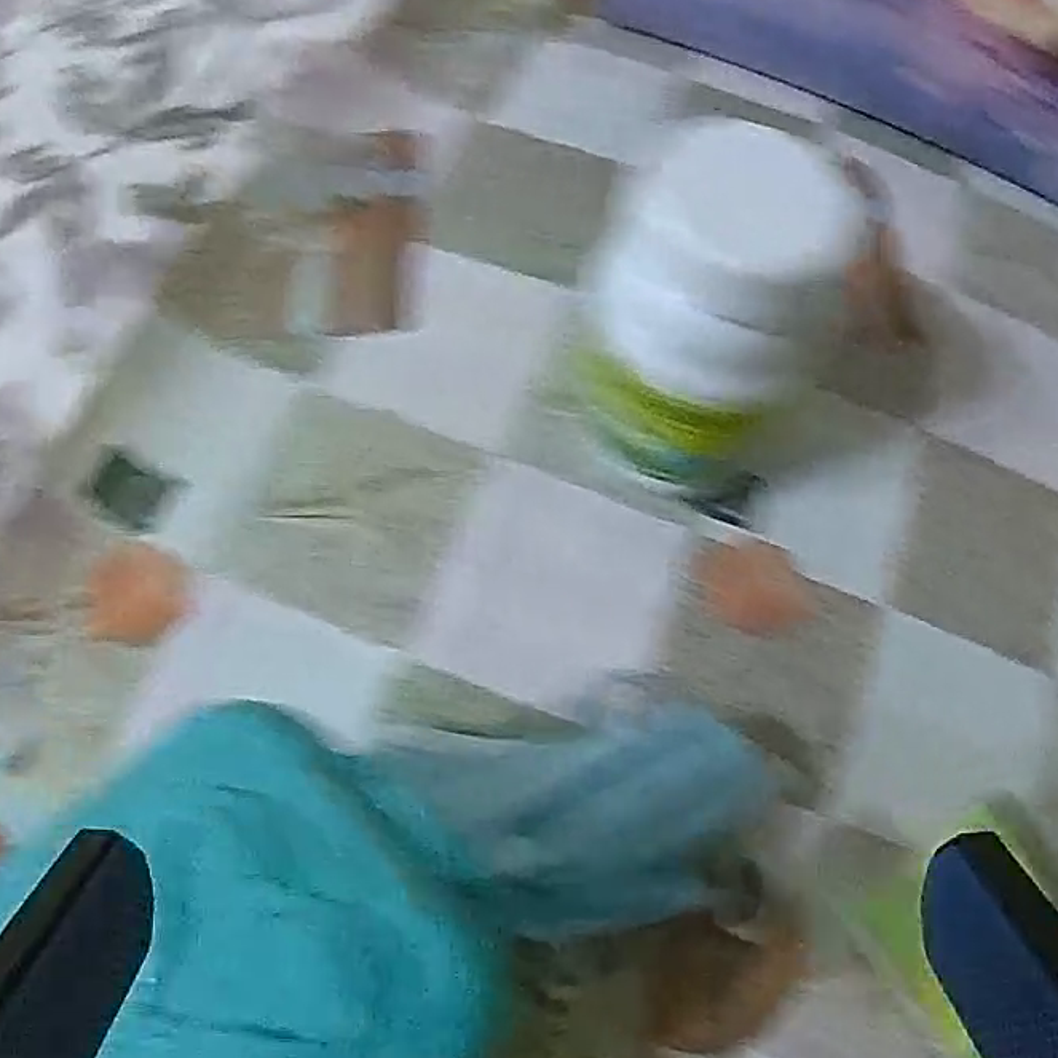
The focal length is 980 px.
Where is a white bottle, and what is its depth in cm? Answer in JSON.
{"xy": [715, 296], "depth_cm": 20.5}
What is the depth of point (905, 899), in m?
0.247
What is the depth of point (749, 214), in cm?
20.1
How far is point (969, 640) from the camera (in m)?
0.278
